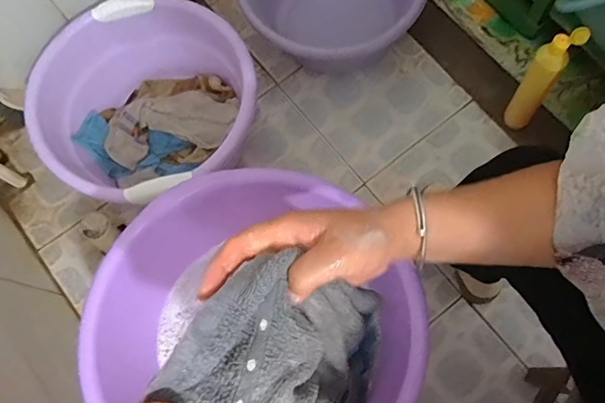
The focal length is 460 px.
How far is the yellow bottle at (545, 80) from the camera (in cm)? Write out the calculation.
Opposite edges: (579, 26), (507, 127)
Real span ~ 22.4 cm
Span in the image = sqrt((579 - 507)**2 + (127 - 26)**2) = 124 px
Distance from the camera = focal length * real span / span in the image = 460 * 22.4 / 124 = 83.1 cm
